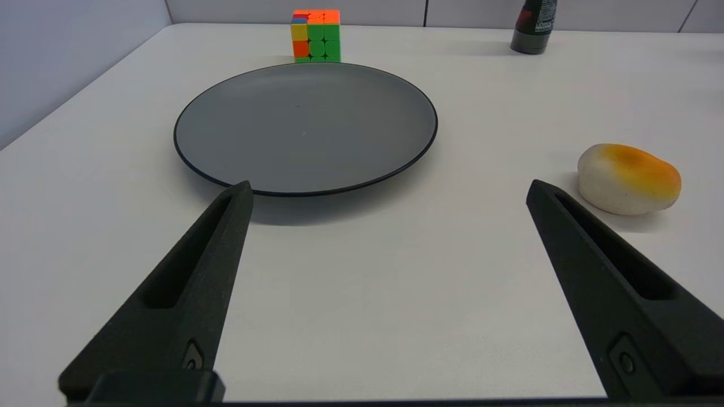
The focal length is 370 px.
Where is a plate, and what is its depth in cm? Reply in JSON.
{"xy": [305, 128], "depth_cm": 33.3}
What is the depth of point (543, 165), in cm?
30.6
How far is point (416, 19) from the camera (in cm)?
57.5
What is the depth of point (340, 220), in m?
0.255
